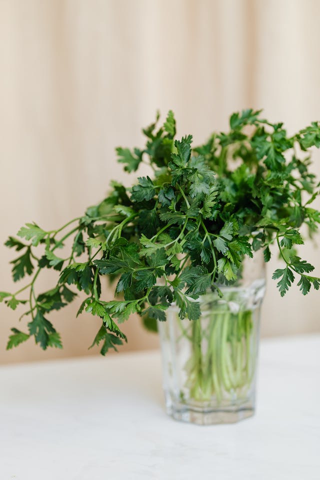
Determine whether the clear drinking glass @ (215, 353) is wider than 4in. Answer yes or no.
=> No.
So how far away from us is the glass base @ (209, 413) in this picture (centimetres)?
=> 57.5cm.
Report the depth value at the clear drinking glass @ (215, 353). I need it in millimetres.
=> 564mm.
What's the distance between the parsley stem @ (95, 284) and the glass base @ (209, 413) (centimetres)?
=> 15.3cm.
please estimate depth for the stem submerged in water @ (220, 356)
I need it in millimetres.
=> 564mm.
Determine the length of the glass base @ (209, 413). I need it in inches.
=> 2.6in.
